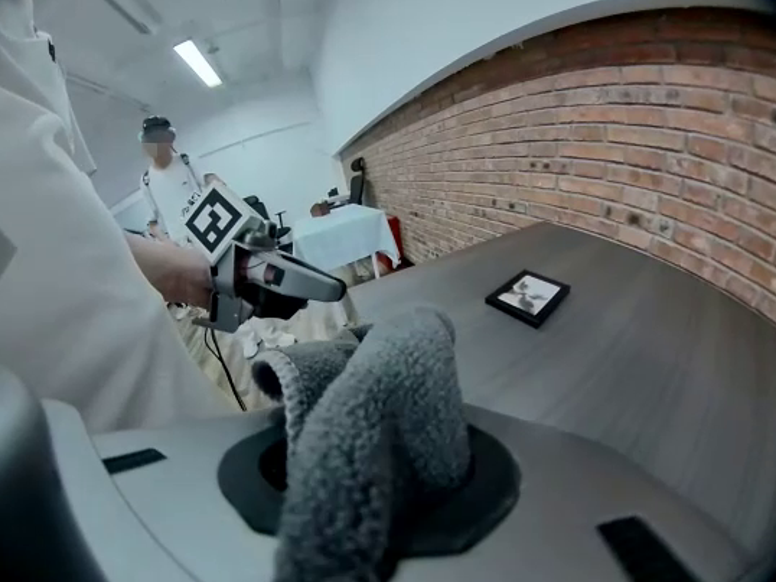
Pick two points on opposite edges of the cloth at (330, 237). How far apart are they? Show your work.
Real span ≈ 64.8 cm
Edges: (293, 241), (391, 232)
Apparent span = √((391 - 293)² + (241 - 232)²) = 98 px
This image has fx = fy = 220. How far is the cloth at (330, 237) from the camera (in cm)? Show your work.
Distance = focal length · real span / apparent span = 220 · 64.8 / 98 = 145.5 cm
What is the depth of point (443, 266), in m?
0.579
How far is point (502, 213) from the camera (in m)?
0.929
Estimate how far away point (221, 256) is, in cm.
19.2
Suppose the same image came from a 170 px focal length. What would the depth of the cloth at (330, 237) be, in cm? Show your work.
Distance = focal length · real span / apparent span = 170 · 64.8 / 98 = 112.4 cm
